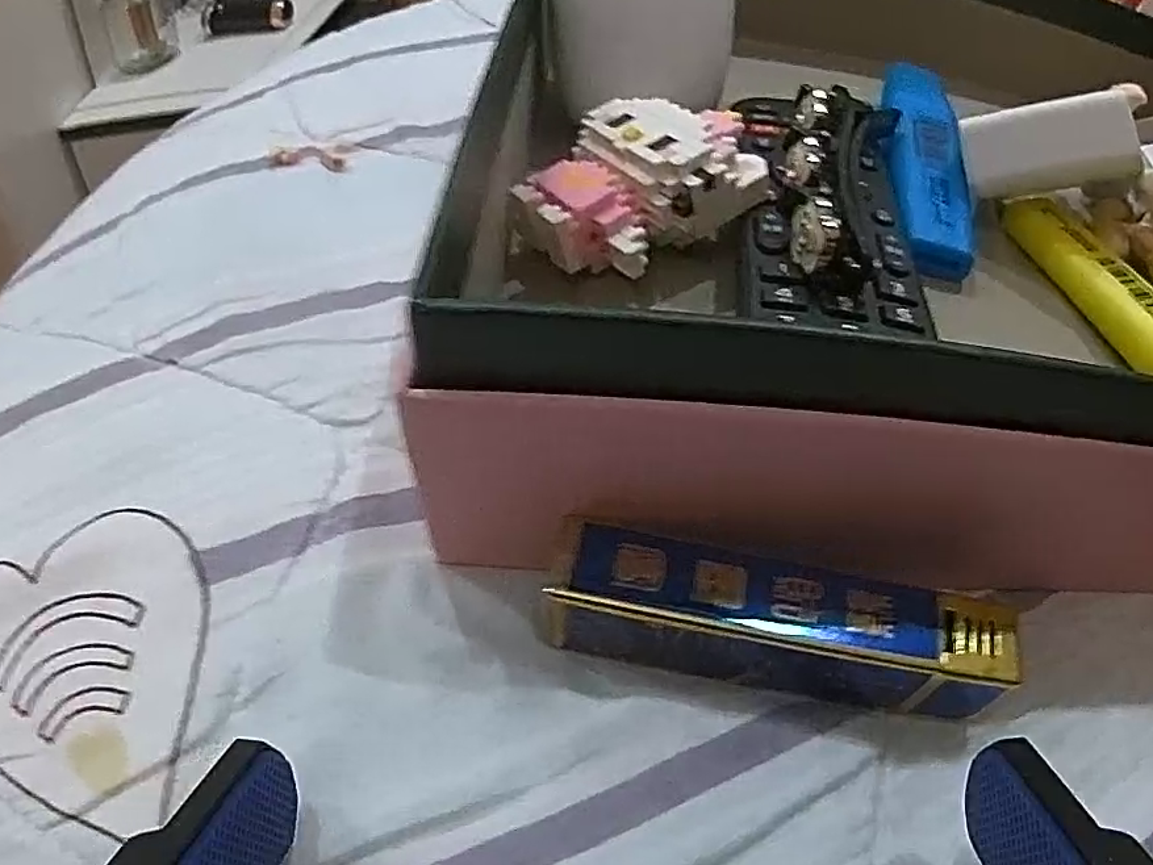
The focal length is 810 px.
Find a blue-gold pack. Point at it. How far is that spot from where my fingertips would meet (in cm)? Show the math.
Where the fingertips would meet: at (621, 723), depth: about 13.1 cm
Blue-gold pack: at (654, 600), depth: about 12.2 cm
Forward = object depth - fingertip depth = 12.2 - 13.1 = -0.9 cm
Right of the fingertips: about 0.5 cm
Down from the fingertips: about -2.2 cm
Straight-line distance = sqrt(forward^2 + right^2 + down^2) = sqrt((-0.9)^2 + 0.5^2 + (-2.2)^2) = 2.4 cm
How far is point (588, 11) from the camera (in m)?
0.184
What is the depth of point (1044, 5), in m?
0.240
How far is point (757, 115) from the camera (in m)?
0.211
